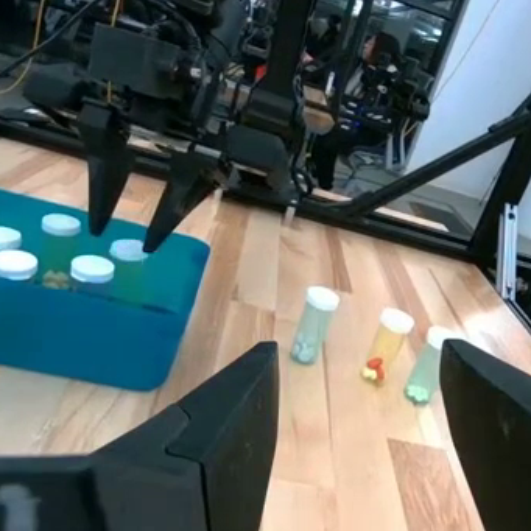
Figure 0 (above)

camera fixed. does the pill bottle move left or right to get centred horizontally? right
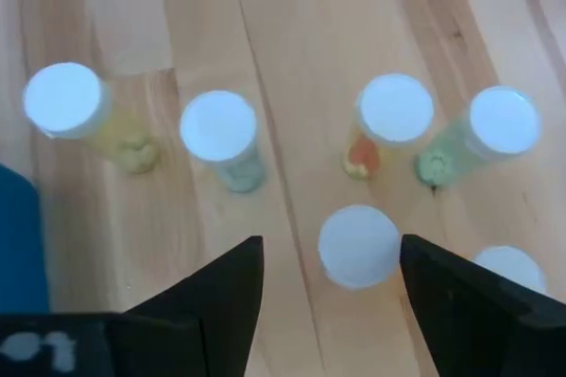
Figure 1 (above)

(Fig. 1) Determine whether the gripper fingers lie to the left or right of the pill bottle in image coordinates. right
